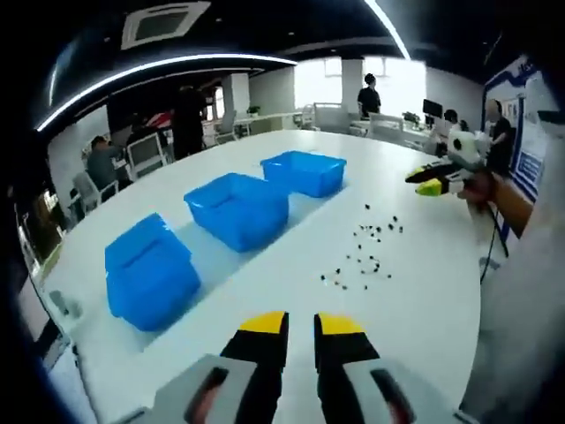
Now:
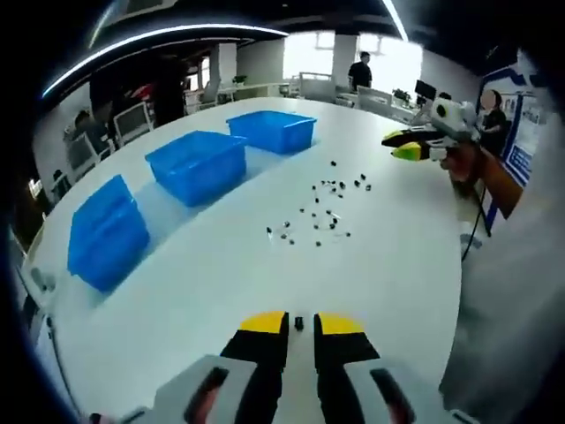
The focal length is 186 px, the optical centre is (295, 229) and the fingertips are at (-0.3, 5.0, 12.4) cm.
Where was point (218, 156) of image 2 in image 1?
[266, 206]
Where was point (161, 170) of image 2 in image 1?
[202, 213]
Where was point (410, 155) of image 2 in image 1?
[432, 192]
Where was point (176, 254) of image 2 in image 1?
[233, 301]
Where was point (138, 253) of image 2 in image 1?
[188, 298]
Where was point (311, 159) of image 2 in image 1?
[346, 203]
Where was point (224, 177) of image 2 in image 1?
[269, 224]
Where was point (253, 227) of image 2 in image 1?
[306, 275]
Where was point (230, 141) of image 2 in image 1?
[272, 189]
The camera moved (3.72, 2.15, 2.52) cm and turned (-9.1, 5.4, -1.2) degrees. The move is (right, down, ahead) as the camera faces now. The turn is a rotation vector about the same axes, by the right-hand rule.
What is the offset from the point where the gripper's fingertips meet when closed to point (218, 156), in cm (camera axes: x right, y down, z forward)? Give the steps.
Same point in image 1: (266, 206)
Lens distortion: too large to triangulate
Depth by eye ≈ 21.0 cm
Right of the camera ≈ -9.8 cm
Down from the camera ≈ -9.3 cm
Offset = (right, down, depth) - fingertips = (-9.8, -9.3, 21.0) - (-0.3, 5.0, 12.4) = (-9.5, -14.3, 8.6) cm
Between the fingers? no
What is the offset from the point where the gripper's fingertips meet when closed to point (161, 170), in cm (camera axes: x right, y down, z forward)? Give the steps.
Same point in image 1: (202, 213)
Lens distortion: too large to triangulate
Depth by eye ≈ 20.3 cm
Right of the camera ≈ -19.0 cm
Down from the camera ≈ -8.3 cm
Offset = (right, down, depth) - fingertips = (-19.0, -8.3, 20.3) - (-0.3, 5.0, 12.4) = (-18.7, -13.3, 7.9) cm
Between the fingers? no
